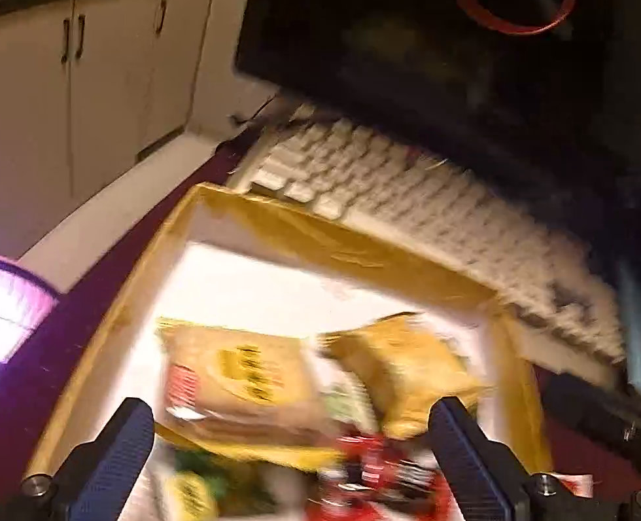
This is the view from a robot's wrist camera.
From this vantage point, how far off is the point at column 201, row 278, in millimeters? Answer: 235 millimeters
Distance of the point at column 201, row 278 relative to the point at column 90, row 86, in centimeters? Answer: 103.8 centimeters
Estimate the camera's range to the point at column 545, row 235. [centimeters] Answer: 37.3 centimeters
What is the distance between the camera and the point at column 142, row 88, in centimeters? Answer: 119.6 centimeters
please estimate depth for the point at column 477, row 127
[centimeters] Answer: 35.5 centimeters
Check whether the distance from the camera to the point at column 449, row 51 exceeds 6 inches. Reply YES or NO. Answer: YES
